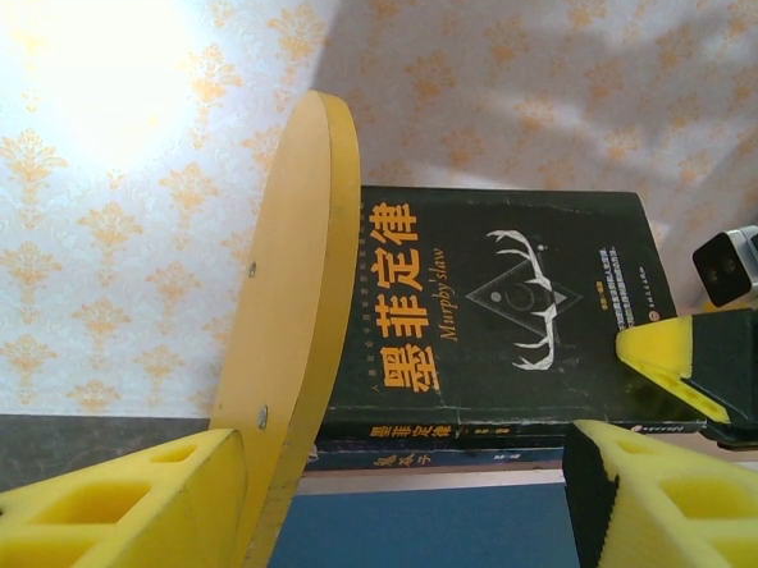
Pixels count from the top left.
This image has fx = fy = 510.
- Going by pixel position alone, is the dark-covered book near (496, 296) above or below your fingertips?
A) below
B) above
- B
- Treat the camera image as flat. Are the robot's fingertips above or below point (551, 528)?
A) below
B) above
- B
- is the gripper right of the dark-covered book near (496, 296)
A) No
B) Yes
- A
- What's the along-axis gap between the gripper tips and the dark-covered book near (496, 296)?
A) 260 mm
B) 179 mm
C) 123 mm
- B
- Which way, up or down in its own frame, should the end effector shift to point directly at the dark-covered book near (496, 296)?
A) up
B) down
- B
